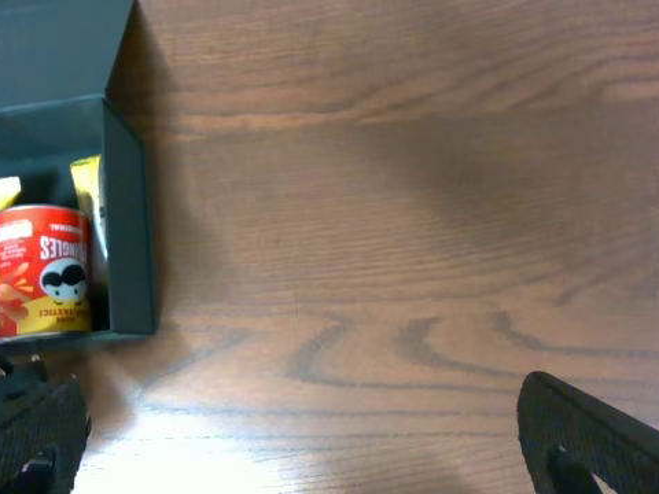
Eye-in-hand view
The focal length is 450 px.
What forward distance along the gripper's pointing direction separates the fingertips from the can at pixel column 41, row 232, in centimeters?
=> 23.0 cm
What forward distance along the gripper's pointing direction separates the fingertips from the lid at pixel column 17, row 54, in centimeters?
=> 34.2 cm
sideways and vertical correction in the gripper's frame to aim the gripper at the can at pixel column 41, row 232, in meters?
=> 0.190 m left / 0.057 m down
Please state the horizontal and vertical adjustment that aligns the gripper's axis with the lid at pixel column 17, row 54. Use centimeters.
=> 24.3 cm left / 6.3 cm up
